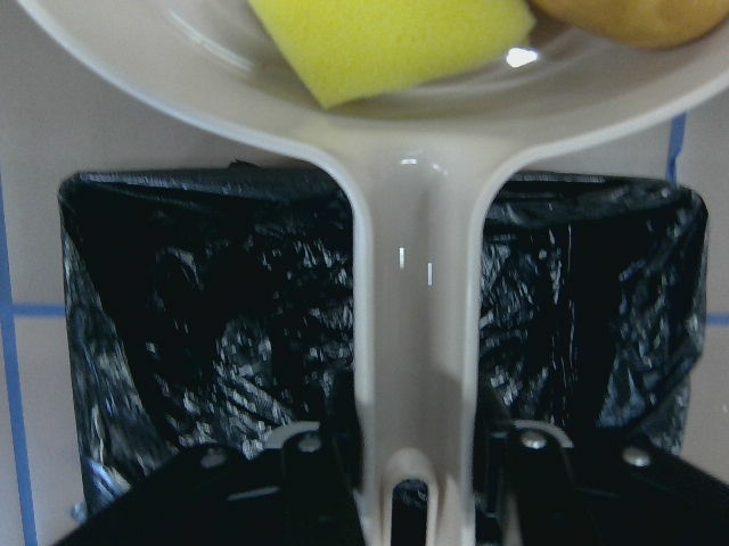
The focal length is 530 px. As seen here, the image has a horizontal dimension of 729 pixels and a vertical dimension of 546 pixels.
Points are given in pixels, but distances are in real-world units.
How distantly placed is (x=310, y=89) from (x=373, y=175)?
41mm

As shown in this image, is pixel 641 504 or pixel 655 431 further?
pixel 655 431

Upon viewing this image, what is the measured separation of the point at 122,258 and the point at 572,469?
29.3 centimetres

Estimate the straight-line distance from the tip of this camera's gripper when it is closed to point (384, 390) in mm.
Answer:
9

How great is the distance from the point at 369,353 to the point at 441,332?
0.03 meters

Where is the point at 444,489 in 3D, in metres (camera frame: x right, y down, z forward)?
(0.020, 0.063, 0.153)

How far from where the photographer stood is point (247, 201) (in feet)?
1.04

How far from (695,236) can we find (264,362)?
0.913 ft

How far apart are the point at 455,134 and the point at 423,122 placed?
0.02 metres

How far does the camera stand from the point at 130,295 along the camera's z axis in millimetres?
323

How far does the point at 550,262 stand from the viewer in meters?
0.33

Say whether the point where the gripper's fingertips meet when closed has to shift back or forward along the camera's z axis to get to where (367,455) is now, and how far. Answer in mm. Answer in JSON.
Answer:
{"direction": "back", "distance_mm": 20}

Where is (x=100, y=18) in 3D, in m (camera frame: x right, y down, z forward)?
(-0.076, -0.071, 0.149)

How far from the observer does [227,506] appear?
99 millimetres

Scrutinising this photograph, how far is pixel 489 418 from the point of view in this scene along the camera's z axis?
127 mm

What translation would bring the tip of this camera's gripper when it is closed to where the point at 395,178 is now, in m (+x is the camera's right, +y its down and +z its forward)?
(-0.005, -0.067, 0.003)

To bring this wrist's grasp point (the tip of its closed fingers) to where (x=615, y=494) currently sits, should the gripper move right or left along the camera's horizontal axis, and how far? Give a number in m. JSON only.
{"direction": "right", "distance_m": 0.034}

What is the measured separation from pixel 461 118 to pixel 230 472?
12.8cm

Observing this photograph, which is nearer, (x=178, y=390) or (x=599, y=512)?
(x=599, y=512)

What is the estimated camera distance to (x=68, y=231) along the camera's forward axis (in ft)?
1.05

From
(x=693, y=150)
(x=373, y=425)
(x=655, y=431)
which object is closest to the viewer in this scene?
(x=373, y=425)

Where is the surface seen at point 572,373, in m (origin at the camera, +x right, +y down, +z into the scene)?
(0.127, 0.065, 0.340)

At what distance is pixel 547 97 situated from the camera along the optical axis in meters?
0.17

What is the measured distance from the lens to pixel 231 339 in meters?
0.33

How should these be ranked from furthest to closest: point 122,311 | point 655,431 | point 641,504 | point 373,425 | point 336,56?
1. point 655,431
2. point 122,311
3. point 336,56
4. point 373,425
5. point 641,504

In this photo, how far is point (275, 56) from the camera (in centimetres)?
18.5

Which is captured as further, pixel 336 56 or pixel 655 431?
pixel 655 431
